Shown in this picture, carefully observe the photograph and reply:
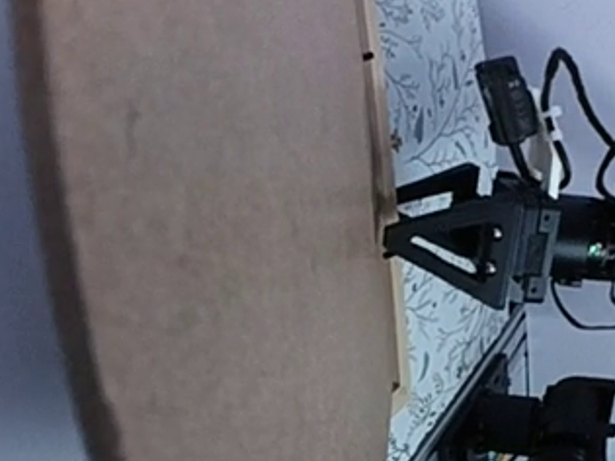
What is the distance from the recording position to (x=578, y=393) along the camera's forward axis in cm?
59.9

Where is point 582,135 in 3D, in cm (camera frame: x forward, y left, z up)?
(70.6, -31.1, 10.9)

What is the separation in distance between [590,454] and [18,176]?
1.796 ft

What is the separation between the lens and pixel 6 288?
0.226 metres

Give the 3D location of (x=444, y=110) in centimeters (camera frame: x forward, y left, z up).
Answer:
(59.2, -12.4, 11.0)

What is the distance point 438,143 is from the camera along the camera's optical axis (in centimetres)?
58.1

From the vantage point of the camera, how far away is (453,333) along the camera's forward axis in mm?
610

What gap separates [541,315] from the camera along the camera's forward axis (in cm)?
81.2

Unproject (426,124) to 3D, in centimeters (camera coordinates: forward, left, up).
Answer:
(56.0, -10.2, 9.2)

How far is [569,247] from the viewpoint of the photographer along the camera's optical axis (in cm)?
40.0

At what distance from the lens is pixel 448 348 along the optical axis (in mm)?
598

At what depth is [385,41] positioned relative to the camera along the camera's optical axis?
49.3 cm

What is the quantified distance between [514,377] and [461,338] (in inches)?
8.35

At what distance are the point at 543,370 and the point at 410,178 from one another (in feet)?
1.452

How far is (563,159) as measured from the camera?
0.401m
